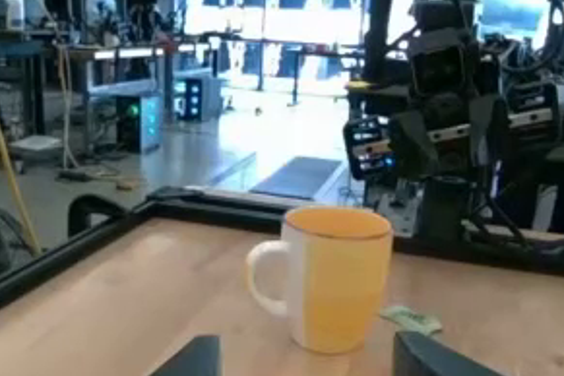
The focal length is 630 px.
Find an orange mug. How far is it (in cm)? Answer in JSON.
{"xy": [332, 245], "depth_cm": 45.9}
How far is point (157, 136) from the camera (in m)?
5.28
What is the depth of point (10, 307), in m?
0.55
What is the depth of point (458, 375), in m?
0.09
